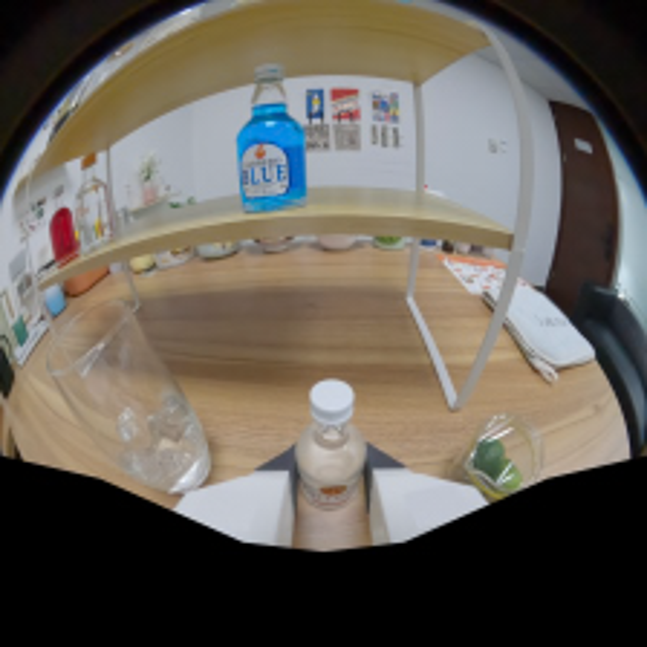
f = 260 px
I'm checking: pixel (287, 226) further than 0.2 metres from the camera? no
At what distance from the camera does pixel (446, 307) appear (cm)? I'd estimate 33.8 centimetres.
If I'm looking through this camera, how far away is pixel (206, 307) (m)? I'd say 0.359 metres.
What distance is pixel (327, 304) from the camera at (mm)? Looks like 353 millimetres.
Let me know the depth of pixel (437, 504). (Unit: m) Roughly 0.060 metres.
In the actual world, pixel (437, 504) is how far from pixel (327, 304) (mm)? Around 307 millimetres, point to point.
